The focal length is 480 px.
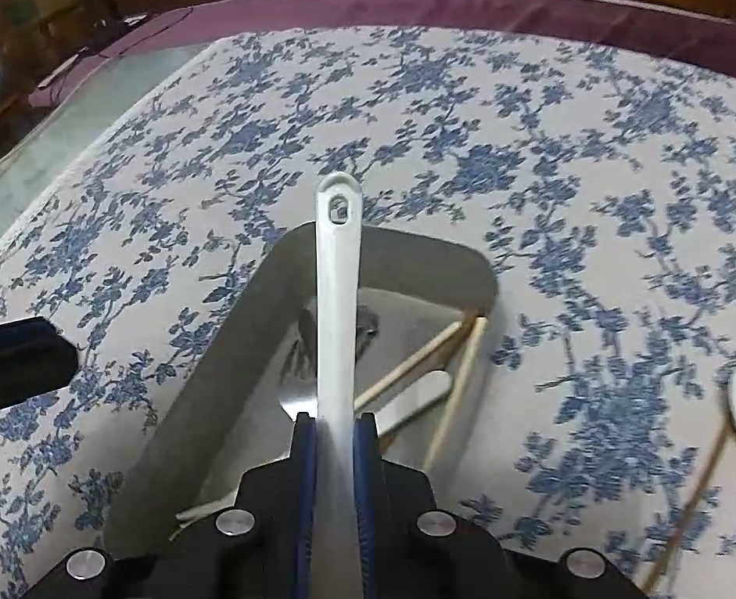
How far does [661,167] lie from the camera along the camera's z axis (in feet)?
1.052

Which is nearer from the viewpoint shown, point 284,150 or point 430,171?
point 430,171

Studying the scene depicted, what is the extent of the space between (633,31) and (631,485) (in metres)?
0.861

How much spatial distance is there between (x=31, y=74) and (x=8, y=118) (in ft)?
0.609

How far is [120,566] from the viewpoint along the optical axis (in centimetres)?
6.5

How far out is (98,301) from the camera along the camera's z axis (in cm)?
34.2

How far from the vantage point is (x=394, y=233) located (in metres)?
0.247

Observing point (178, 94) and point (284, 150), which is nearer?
point (284, 150)

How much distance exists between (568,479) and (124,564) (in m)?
0.201

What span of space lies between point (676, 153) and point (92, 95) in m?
0.823

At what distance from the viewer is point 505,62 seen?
1.477 ft

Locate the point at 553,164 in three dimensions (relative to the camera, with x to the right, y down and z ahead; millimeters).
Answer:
(142, -102, 340)

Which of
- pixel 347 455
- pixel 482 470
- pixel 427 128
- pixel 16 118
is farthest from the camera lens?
pixel 16 118

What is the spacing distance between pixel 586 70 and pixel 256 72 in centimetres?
38.5

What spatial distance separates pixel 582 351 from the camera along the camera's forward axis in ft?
0.805

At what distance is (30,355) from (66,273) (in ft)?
0.967

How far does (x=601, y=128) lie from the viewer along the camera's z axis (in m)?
0.360

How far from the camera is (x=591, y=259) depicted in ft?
0.921

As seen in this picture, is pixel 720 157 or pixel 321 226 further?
pixel 720 157

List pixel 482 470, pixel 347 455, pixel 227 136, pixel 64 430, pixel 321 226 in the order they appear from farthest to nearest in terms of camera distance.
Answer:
1. pixel 227 136
2. pixel 64 430
3. pixel 482 470
4. pixel 321 226
5. pixel 347 455

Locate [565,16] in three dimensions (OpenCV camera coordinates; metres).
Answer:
(0.393, -0.550, 0.767)

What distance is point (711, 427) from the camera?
202 millimetres

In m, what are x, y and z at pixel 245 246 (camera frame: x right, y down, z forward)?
(-0.089, -0.039, 0.344)
